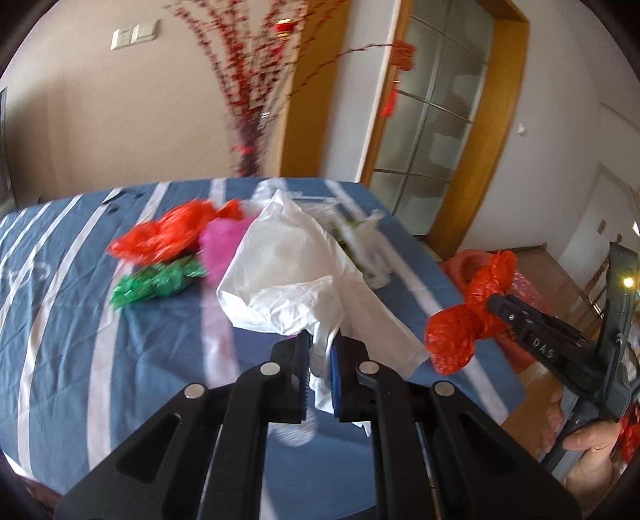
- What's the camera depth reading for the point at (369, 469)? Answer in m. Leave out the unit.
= 0.142
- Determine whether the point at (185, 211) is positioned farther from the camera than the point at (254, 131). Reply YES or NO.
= NO
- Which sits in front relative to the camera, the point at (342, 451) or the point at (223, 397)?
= point at (223, 397)
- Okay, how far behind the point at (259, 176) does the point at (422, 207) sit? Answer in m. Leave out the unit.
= 1.102
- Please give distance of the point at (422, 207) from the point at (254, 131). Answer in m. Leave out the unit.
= 1.529
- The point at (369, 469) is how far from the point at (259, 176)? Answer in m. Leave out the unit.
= 0.638
